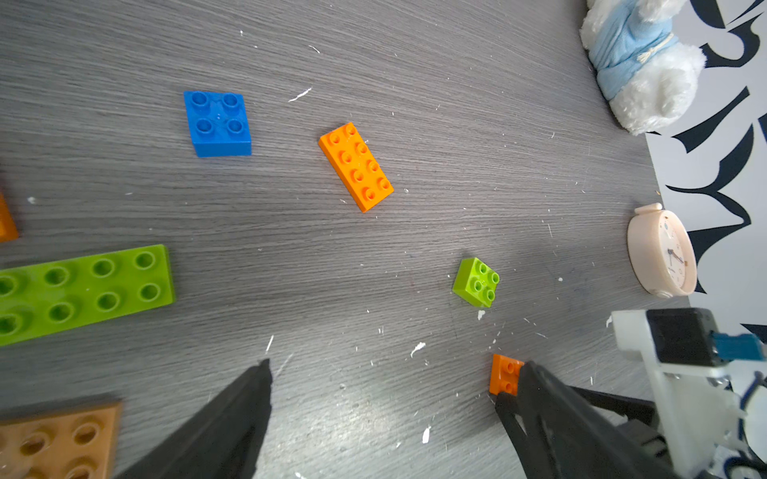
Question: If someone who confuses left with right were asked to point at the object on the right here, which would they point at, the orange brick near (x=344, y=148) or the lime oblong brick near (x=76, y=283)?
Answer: The lime oblong brick

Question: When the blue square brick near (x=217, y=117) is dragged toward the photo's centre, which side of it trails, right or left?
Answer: Left

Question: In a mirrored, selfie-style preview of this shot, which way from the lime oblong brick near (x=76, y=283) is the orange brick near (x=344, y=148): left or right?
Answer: Left

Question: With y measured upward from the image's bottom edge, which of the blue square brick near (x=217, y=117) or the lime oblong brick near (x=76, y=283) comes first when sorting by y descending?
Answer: The blue square brick

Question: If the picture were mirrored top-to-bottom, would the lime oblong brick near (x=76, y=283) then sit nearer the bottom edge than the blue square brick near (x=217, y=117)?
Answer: No

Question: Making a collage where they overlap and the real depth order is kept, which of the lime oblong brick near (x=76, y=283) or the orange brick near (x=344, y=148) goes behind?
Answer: The orange brick

